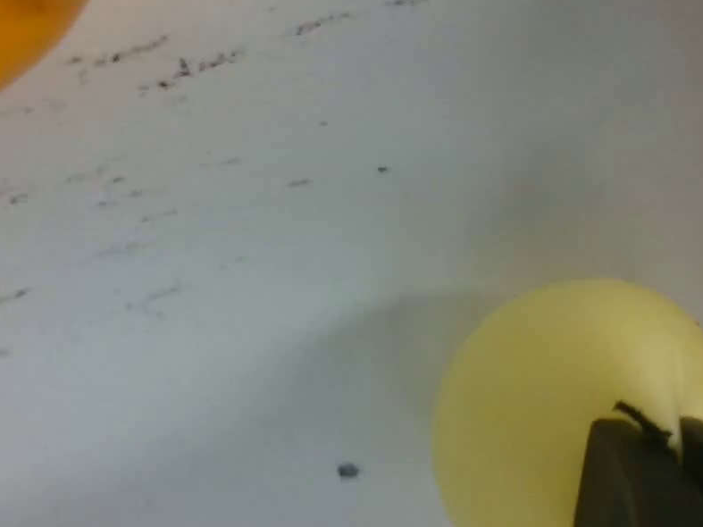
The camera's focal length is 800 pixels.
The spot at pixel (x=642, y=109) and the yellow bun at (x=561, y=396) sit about 0.051 m from each other.
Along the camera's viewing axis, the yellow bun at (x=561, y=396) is 0.122 m out.
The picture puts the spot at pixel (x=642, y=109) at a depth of 0.137 m.
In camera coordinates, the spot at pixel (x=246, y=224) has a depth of 0.136 m.
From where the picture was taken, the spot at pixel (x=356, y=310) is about 0.140 m away.
